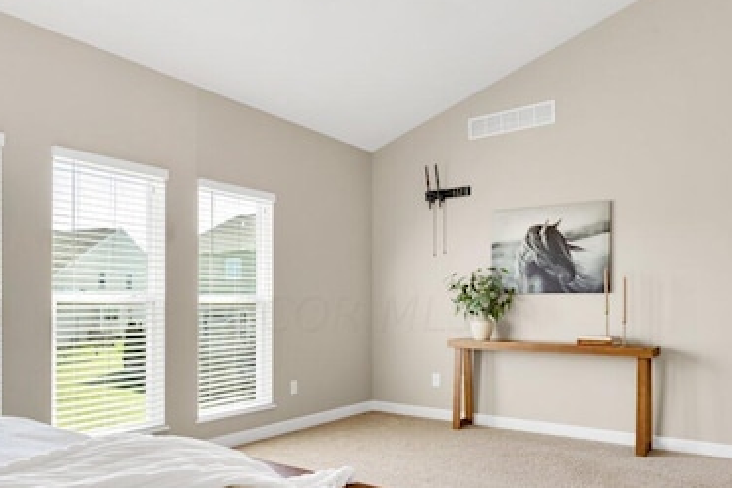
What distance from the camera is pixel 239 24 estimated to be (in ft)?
13.2

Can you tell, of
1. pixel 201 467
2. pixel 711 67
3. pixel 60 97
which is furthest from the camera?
pixel 711 67

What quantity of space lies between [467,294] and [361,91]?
1860mm

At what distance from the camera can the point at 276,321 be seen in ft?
16.5

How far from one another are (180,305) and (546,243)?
2909 millimetres

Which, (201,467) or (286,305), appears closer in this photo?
(201,467)

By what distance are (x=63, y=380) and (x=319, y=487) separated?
2.18 metres

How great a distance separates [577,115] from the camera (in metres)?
5.07

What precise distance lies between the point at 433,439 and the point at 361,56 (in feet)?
9.68

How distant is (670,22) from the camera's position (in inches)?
188

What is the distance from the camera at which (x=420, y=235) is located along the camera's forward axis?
5844 millimetres

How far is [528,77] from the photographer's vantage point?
5.33 metres

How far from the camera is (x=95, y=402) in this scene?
12.2ft

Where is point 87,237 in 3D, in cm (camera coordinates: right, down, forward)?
(-171, -3, 379)

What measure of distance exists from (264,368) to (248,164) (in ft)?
5.31

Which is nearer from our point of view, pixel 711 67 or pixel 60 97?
pixel 60 97

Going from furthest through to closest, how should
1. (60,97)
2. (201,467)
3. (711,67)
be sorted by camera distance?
1. (711,67)
2. (60,97)
3. (201,467)

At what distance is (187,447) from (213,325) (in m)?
2.90

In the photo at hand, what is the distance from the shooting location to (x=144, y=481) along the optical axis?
4.55ft

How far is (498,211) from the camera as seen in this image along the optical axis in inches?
211

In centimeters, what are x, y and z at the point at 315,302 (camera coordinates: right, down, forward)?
(-45, 52, 544)

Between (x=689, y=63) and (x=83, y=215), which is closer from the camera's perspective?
(x=83, y=215)

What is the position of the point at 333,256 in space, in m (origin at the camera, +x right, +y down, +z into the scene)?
(-0.30, 0.13, 5.66)
